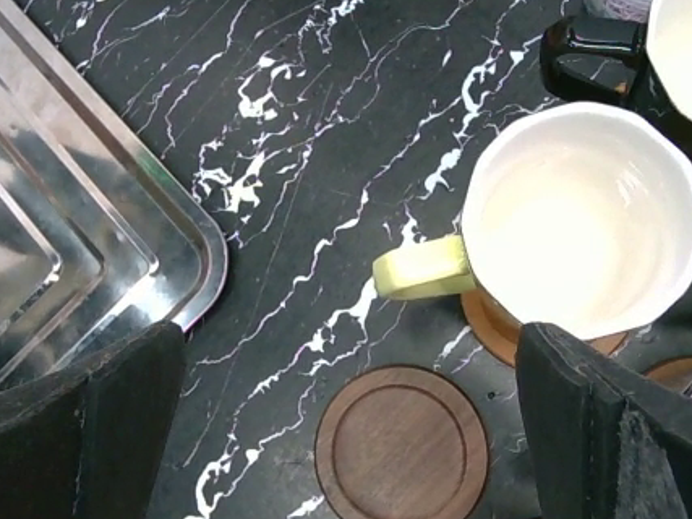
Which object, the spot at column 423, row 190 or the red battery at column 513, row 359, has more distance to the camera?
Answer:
No red battery in view, so I can't say.
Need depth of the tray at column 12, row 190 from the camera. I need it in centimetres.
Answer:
40.5 cm.
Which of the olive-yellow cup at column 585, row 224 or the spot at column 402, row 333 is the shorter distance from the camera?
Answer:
The olive-yellow cup at column 585, row 224.
